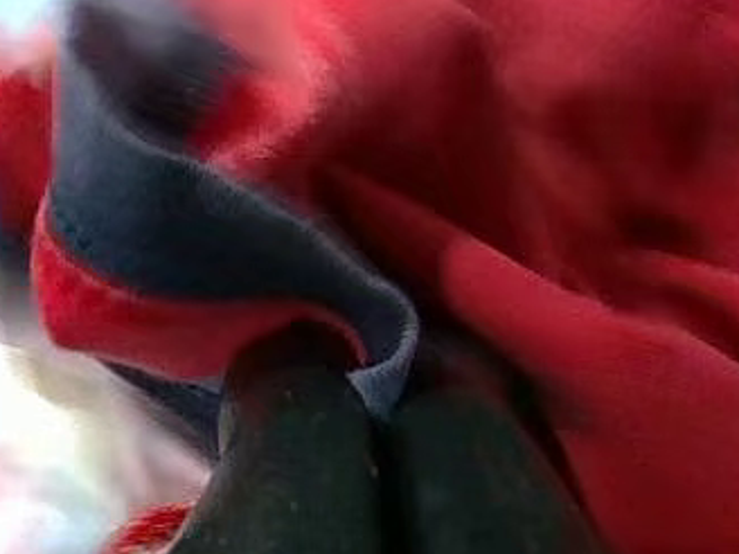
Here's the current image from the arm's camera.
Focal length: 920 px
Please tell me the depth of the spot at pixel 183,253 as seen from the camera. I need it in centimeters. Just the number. 8.0
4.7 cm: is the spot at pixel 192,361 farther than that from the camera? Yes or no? Yes.
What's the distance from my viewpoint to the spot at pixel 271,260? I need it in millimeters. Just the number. 81
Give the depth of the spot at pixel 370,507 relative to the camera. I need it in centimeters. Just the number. 6.5
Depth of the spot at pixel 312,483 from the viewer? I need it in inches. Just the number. 2.6
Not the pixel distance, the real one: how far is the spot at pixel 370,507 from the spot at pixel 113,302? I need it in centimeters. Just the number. 3.2
